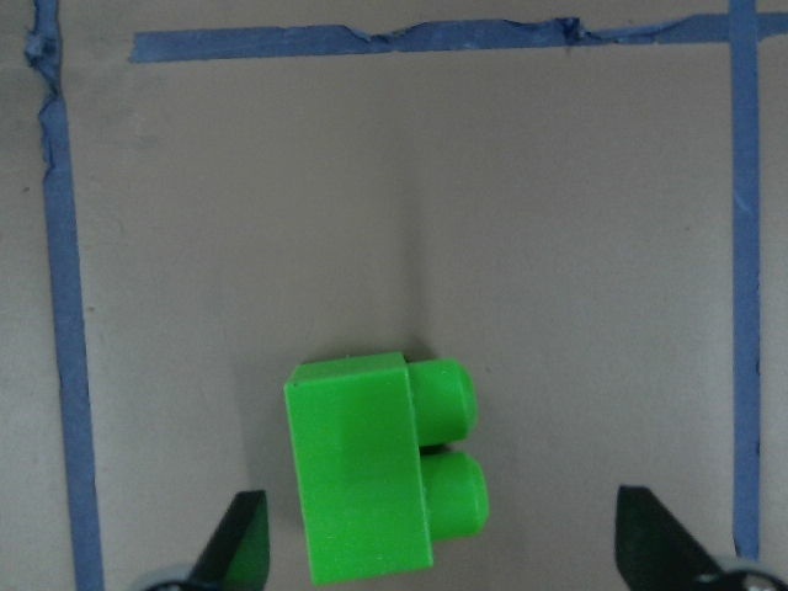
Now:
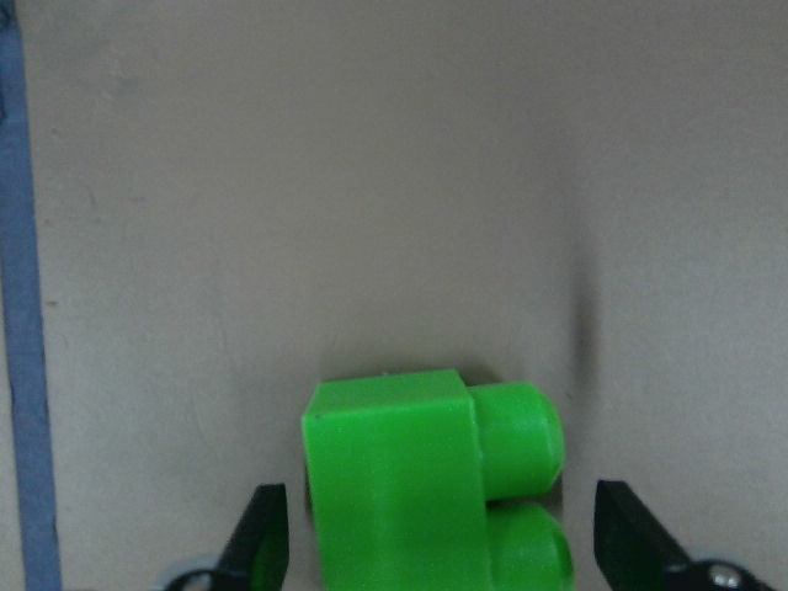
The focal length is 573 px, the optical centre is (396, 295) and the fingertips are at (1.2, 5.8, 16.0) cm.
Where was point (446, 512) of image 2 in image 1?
[390, 453]
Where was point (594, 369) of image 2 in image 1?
[506, 349]
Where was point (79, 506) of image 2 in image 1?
[113, 467]
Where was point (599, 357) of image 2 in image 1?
[508, 340]
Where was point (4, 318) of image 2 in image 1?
[53, 320]
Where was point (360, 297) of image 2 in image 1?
[327, 298]
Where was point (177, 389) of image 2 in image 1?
[189, 372]
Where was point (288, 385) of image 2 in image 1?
[274, 367]
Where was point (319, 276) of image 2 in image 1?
[296, 283]
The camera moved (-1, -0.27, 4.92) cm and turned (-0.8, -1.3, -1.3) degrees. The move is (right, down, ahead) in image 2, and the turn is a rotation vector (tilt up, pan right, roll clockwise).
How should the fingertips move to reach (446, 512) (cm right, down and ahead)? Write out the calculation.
Same point in image 1: (390, 453)
Lens distortion: small
With the camera's turn undone = (390, 453) rotated by (0.8, 1.3, 1.3) degrees = (400, 444)
Shift in y = 444 - 512 = -68 px
Pixels from centre = 444 - 295 = 149 px
Depth = (focal length * move down - pixels from centre * move ahead) / shift = (573 * (-0.27) - 149 * 4.92) / (-68) = (-154.71 - 733.08) / (-68) = -887.79 / (-68) = 13.1 cm
Right of the camera = (x - centre x) * depth / focal length = (446 - 396) * 13.1 / 573 = 1.1 cm
Down from the camera = (y - centre y) * depth / focal length = (512 - 295) * 13.1 / 573 = 5.0 cm
From the fingertips = (right, down, depth) - fingertips = (1.1, 5.0, 13.1) - (1.2, 5.8, 16.0) = (-0.1, -0.8, -2.9) cm
Would the fingertips close on that exact spot? maybe
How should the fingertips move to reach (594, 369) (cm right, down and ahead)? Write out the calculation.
Same point in image 1: (506, 349)
Lens distortion: small
With the camera's turn undone = (506, 349) rotated by (0.8, 1.3, 1.3) degrees = (518, 344)
Shift in x = 518 - 594 = -76 px
Pixels from centre = 518 - 396 = 122 px
Depth = (focal length * move right - pixels from centre * move ahead) / shift = (573 * (-1) - 122 * 4.92) / (-76) = (-573 - 600.24) / (-76) = -1173.24 / (-76) = 15.4 cm
Right of the camera = (x - centre x) * depth / focal length = (594 - 396) * 15.4 / 573 = 5.3 cm
Down from the camera = (y - centre y) * depth / focal length = (369 - 295) * 15.4 / 573 = 2.0 cm
From the fingertips = (right, down, depth) - fingertips = (5.3, 2.0, 15.4) - (1.2, 5.8, 16.0) = (4.1, -3.8, -0.6) cm
Would the fingertips close on that exact spot? no
